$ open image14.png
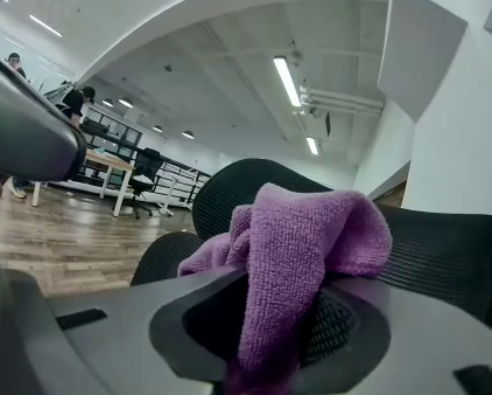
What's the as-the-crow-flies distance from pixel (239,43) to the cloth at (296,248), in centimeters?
Roughly 350 centimetres.

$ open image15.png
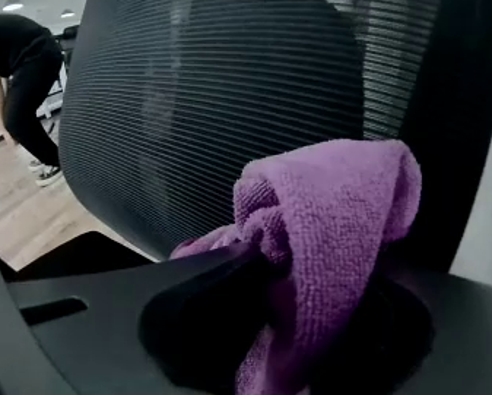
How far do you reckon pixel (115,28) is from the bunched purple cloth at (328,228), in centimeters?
Straight line: 27 centimetres.

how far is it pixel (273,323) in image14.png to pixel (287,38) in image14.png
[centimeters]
roughly 304 centimetres

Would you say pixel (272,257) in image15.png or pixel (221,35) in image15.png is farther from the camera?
It's pixel (221,35) in image15.png.

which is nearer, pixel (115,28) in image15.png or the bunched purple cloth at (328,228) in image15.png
Pretty sure it's the bunched purple cloth at (328,228) in image15.png.

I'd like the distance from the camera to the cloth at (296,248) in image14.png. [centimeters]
About 7 centimetres.

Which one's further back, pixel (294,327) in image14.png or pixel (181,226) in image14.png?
I think pixel (181,226) in image14.png.

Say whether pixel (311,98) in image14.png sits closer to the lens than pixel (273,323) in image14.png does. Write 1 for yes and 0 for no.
0

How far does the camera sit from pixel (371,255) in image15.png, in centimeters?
Roughly 7 centimetres.

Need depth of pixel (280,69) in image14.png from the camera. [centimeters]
Depth: 218 centimetres.

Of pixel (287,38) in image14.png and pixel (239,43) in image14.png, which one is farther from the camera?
Pixel (239,43) in image14.png is further away.

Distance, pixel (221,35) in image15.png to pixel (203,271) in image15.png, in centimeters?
About 14 centimetres.

